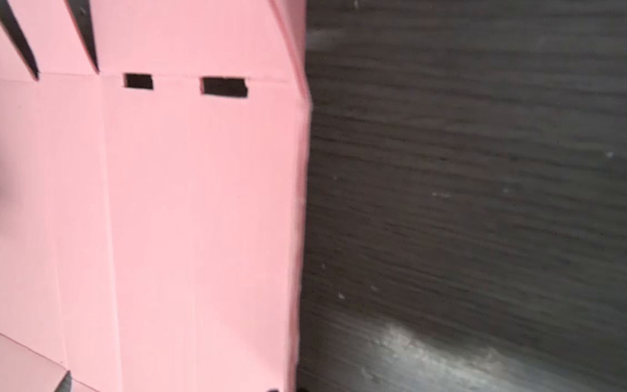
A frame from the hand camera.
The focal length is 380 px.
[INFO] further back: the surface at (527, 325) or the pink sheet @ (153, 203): the pink sheet @ (153, 203)
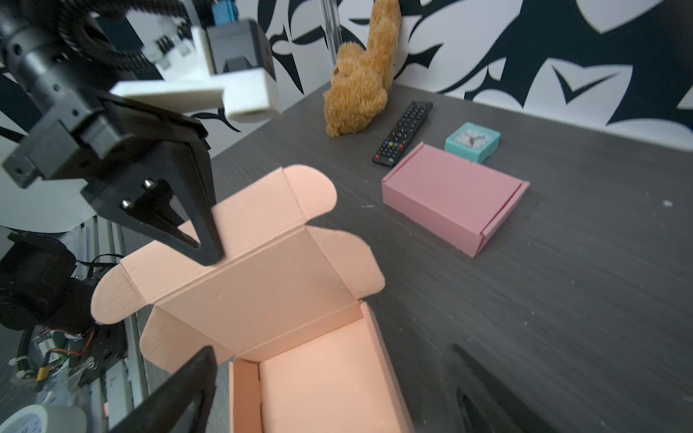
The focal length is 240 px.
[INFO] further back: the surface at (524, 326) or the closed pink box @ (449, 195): the closed pink box @ (449, 195)
